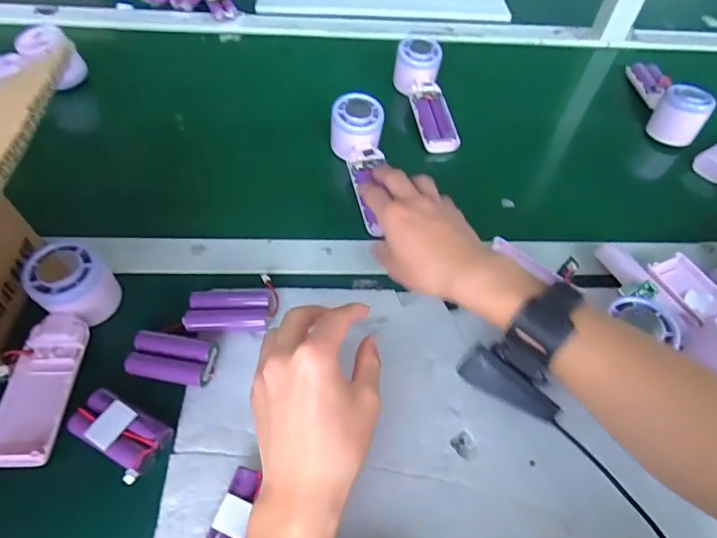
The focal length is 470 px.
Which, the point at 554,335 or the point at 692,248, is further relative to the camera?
the point at 692,248

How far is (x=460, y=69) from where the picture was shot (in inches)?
29.12

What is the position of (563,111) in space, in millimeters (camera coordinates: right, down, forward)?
(360, -277, 820)

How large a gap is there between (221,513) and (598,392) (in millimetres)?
249

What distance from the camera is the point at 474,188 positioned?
89.6cm

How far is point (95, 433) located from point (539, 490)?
0.32m

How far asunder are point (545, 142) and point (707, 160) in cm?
34.0

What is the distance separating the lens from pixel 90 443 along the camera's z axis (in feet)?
1.07

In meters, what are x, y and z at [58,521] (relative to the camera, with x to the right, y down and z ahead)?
(-0.199, 0.167, 0.310)

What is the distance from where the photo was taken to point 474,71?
0.74 meters

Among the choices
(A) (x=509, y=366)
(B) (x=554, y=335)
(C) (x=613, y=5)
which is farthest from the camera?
(C) (x=613, y=5)

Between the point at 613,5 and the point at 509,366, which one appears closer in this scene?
the point at 509,366

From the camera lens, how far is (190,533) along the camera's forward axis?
0.31m

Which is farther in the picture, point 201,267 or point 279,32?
point 279,32

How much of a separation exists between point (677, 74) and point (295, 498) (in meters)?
0.77

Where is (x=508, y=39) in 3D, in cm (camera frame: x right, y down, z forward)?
(22.8, -34.8, 70.7)

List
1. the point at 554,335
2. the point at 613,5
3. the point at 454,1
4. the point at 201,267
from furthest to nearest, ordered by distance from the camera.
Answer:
1. the point at 454,1
2. the point at 613,5
3. the point at 201,267
4. the point at 554,335

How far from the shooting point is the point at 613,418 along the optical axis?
29.3 centimetres

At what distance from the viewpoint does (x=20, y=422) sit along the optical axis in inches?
12.94

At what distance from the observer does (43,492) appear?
0.31 m

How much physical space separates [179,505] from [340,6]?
782 millimetres

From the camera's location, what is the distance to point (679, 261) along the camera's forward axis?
1.453 ft

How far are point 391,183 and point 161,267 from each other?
22.4cm
